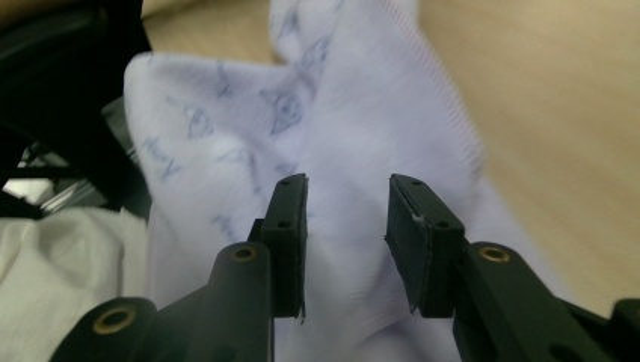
The distance between the lens and pixel [530, 145] is 17.2 centimetres.
Pixel [429, 254] has a depth from the camera of 7.3 centimetres.
The actual distance between pixel [535, 175] and pixel [154, 124] is close to 19.6 centimetres.
Pixel [230, 208] lies at roughly 14.9 centimetres from the camera.
